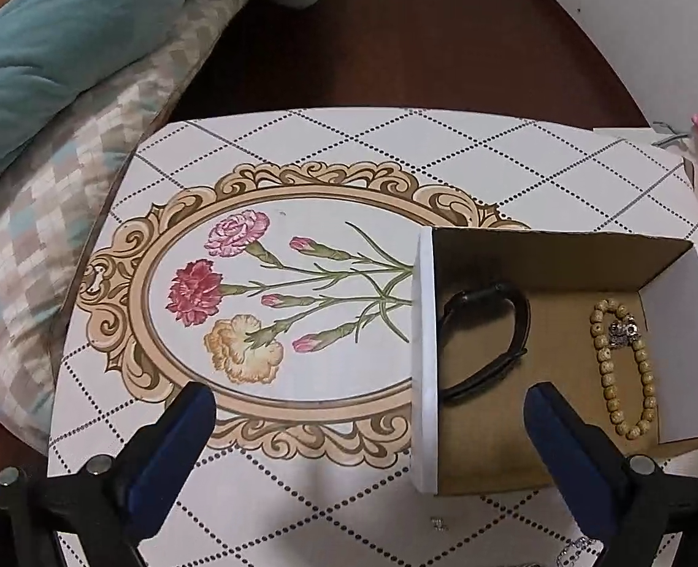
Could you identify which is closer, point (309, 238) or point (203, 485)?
point (203, 485)

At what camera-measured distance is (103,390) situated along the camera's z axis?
0.713ft

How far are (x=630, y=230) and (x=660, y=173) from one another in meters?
0.100

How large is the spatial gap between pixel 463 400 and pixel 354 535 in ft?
0.324

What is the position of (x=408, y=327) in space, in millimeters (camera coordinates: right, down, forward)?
(36, 26, 223)

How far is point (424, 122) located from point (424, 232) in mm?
169

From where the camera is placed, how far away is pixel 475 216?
251mm

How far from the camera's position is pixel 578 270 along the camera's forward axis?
0.193m

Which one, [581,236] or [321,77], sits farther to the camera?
[321,77]

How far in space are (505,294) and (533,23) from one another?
1551 millimetres

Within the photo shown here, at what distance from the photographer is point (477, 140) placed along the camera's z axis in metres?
0.282

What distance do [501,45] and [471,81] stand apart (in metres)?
0.302

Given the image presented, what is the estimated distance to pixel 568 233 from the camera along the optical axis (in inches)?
6.41

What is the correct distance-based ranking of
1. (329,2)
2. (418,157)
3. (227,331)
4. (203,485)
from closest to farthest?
(203,485), (227,331), (418,157), (329,2)

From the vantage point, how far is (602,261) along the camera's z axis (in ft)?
0.598

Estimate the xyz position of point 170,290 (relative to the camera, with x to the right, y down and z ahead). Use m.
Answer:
(-0.126, 0.006, 0.245)

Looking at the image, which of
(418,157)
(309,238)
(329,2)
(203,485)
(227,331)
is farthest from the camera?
(329,2)

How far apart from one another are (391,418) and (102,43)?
458mm

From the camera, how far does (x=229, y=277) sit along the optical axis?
246mm

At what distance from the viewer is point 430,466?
0.417 feet

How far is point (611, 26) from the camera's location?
80.6 cm

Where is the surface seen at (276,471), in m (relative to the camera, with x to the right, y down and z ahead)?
(-0.042, 0.107, 0.193)

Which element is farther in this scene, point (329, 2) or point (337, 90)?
point (329, 2)
